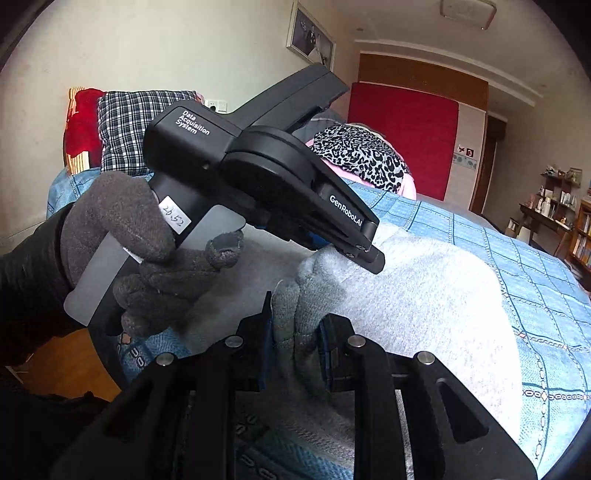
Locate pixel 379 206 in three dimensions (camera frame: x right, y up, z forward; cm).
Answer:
(26.6, 10.6, 65.6)

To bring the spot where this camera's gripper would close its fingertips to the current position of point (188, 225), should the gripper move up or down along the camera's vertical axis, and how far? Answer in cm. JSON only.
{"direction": "up", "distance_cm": 4.4}

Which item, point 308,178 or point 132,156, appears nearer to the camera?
point 308,178

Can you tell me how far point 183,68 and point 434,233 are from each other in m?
1.406

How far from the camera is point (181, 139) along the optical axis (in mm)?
77

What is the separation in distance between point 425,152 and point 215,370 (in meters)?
3.810

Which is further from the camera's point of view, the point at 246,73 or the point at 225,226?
the point at 246,73

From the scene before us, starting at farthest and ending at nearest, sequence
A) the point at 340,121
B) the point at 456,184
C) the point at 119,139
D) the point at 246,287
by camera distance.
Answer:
the point at 456,184, the point at 340,121, the point at 119,139, the point at 246,287

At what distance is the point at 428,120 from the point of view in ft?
8.984

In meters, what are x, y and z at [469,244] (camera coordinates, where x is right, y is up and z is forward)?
(0.476, -0.011, 0.475)

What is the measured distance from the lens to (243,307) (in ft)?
0.605

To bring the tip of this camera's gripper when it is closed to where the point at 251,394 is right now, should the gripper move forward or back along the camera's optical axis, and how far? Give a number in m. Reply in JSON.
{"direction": "back", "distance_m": 0.020}

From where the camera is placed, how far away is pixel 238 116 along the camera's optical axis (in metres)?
0.095

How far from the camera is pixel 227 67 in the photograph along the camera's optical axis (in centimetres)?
113.7

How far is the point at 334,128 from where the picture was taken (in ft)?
5.246

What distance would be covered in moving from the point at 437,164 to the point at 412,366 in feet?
12.354

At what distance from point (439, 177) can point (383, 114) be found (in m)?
1.347

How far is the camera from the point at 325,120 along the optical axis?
210.4 centimetres

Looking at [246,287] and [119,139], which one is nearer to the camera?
[246,287]

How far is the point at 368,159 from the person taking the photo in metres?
1.115

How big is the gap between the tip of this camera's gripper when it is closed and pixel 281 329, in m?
0.019

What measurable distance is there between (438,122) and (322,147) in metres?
2.649

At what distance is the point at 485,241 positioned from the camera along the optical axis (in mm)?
498

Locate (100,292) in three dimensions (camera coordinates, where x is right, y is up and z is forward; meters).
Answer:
(-0.099, -0.027, 0.084)

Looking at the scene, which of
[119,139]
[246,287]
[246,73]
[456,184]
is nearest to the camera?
[246,287]

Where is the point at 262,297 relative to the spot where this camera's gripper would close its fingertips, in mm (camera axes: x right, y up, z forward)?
(-28, -14, 68)

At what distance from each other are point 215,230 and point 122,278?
0.185ft
